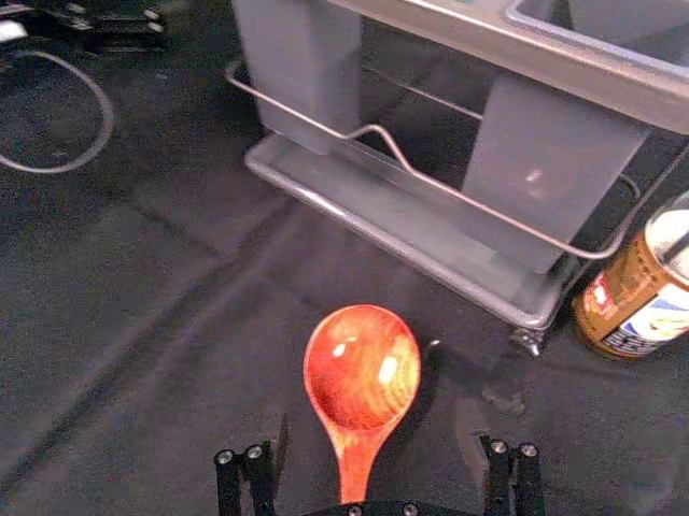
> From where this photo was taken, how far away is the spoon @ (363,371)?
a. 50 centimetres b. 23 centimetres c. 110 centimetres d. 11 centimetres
b. 23 centimetres
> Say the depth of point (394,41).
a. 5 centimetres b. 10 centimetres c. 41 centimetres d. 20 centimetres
c. 41 centimetres
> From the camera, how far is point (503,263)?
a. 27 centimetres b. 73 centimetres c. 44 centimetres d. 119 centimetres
a. 27 centimetres
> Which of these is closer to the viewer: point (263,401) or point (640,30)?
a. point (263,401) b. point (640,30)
b. point (640,30)
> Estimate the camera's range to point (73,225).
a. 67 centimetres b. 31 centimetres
b. 31 centimetres
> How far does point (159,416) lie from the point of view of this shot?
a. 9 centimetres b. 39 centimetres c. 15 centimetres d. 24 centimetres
d. 24 centimetres
